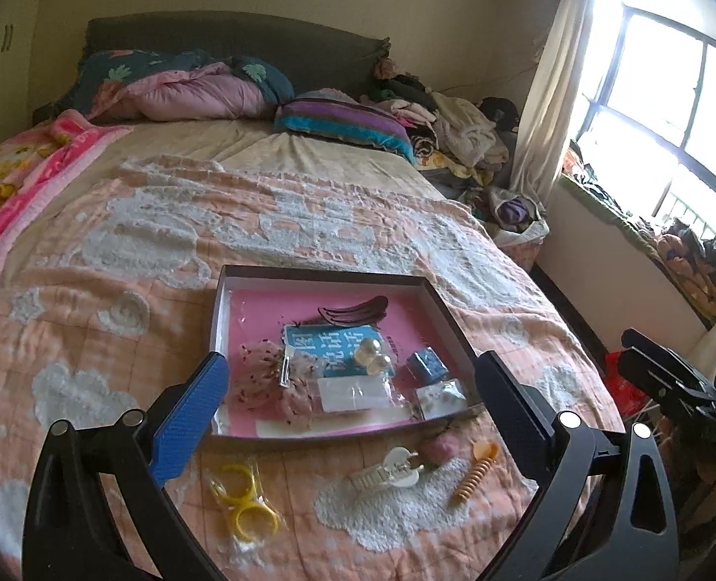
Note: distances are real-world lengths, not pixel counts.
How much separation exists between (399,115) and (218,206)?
1.353 m

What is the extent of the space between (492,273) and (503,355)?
25.7 cm

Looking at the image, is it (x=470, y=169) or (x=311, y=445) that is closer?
(x=311, y=445)

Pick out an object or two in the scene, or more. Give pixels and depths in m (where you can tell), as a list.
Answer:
- small blue box (427, 364): 0.342 m
- dark hair clip (353, 310): 0.405 m
- pink bow clip (272, 382): 0.265 m
- pink floor (272, 314): 0.368 m
- window (670, 83)
- peach blanket (105, 353): 0.238 m

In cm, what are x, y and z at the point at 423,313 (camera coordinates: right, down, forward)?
(9.8, 3.6, 45.2)

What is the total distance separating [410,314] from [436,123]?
157.9cm

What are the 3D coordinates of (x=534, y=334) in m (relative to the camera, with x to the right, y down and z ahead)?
(0.331, 0.087, 0.496)

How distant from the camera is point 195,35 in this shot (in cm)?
116.0

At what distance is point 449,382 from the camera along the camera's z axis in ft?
1.107

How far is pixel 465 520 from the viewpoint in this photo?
0.226 meters

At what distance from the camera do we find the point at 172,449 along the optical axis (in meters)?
0.064

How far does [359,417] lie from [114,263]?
38.9 cm

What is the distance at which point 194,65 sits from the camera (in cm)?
87.2

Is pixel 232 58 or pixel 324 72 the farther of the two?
pixel 324 72

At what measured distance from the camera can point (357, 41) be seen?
154.8cm

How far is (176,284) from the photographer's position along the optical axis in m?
0.348

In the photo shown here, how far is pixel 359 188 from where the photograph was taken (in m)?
0.755

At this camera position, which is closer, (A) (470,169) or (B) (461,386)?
(B) (461,386)
